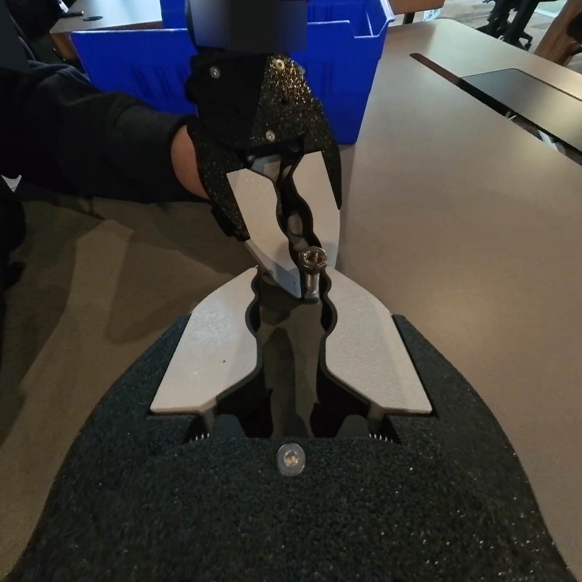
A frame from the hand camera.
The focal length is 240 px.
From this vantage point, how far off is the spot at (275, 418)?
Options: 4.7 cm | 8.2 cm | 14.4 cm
14.4 cm
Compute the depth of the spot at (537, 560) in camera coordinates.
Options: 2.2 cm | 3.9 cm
3.9 cm
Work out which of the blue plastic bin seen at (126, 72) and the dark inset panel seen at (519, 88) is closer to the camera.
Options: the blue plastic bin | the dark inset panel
the blue plastic bin
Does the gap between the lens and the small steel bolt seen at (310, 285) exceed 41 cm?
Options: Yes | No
No
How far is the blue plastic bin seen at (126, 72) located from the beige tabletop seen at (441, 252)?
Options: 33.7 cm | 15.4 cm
33.7 cm
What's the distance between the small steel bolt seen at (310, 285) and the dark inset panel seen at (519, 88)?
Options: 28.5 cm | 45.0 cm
45.0 cm
